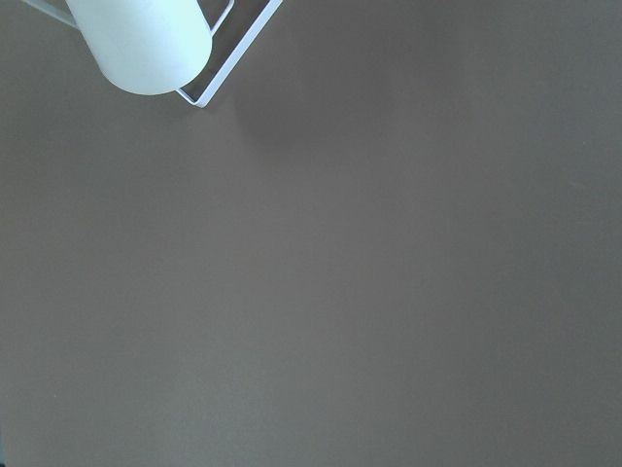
So how far away from us is the point at (x=503, y=200) in this picture (cm)? A rough figure will do. Number only.

33

Find the distance between the point at (x=346, y=150) and the camera. [cm] A rough figure will do. Number only.

35

Checking: how far is the mug rack located at (x=240, y=49) from my camera right now (cm)? A rough figure will do. Number only.

36

depth of the point at (x=452, y=315)
[cm] A rough figure will do. Number only.

34

How far does the camera sit from the point at (x=493, y=358) (cm)? A rough figure will do. Number only.

33

How far back from the lens is the point at (x=133, y=415) (cm)? A rough figure will do. Number only.

39

The point at (x=503, y=200) to the point at (x=452, y=315), how far (cm)? A rough figure will do. Number only.

9

What is the Euclidean distance between the mug rack located at (x=240, y=49) and the point at (x=305, y=250) (cm)? A rough figure will do. Number only.

17

